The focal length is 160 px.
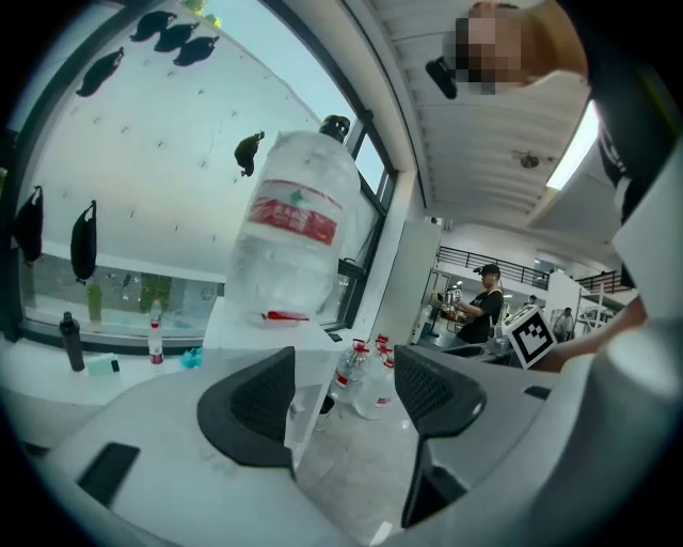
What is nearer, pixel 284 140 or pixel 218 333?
pixel 218 333

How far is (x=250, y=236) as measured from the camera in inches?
11.39

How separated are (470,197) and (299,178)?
314.7 centimetres

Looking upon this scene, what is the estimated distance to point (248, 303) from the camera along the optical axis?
29.5cm

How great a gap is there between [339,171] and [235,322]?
15.67 inches

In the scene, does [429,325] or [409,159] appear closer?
[409,159]

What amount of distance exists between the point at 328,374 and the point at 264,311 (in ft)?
0.73

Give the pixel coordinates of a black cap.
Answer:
[488,270]

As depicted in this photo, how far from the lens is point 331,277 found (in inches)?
15.80

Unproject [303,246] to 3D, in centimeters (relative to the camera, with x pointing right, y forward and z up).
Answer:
(-8.1, 31.1, 5.2)

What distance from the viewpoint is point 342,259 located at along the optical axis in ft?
5.04

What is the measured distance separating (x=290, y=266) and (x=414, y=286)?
5.329ft

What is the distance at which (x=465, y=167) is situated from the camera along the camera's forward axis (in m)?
1.67

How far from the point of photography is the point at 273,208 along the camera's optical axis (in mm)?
285

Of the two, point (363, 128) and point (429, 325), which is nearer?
point (363, 128)

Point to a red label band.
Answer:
(294, 213)

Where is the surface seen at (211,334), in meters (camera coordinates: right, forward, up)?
(-0.240, 0.232, -0.113)

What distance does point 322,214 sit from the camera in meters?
0.32

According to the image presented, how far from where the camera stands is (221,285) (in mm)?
742
